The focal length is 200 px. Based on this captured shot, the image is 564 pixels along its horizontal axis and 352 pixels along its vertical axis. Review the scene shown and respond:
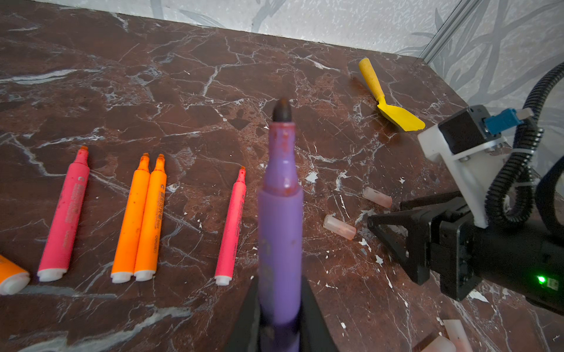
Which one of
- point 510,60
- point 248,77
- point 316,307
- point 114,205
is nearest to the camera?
point 316,307

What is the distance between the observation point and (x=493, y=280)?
161mm

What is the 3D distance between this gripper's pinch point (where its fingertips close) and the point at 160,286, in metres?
0.134

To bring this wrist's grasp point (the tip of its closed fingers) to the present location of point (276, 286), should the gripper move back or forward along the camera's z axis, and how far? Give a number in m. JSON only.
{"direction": "back", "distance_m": 0.035}

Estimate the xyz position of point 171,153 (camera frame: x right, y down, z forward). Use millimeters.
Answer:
(-133, -24, 239)

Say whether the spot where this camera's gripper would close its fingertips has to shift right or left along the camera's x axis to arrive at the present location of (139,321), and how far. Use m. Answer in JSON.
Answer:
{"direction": "left", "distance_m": 0.111}

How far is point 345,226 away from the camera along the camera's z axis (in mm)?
234

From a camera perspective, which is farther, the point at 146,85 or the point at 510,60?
the point at 510,60

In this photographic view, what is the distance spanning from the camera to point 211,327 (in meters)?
0.165

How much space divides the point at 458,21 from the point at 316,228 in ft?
2.580

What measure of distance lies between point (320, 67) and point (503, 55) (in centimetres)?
52.2

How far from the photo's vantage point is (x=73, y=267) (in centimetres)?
16.2

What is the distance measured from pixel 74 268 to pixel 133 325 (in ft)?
0.218

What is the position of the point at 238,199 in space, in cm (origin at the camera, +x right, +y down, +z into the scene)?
(-4.7, 2.5, 21.6)

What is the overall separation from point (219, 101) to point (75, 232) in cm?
22.0

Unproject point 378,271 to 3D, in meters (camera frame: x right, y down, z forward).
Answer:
(0.112, 0.104, 0.228)

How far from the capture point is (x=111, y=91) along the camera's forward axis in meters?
0.265

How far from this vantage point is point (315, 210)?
249 mm

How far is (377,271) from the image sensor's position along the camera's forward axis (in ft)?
0.746

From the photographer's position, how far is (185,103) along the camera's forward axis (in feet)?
0.938

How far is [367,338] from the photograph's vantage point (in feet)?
0.621

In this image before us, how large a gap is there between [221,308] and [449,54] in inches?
35.20

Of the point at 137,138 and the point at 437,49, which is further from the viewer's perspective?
the point at 437,49

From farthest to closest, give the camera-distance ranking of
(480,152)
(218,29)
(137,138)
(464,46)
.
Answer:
(464,46) → (218,29) → (137,138) → (480,152)

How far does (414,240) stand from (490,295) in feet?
0.570

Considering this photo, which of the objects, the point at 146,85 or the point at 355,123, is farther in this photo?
the point at 355,123

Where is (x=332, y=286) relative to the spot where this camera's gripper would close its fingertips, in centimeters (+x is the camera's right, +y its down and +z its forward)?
(5.4, 5.8, 11.2)
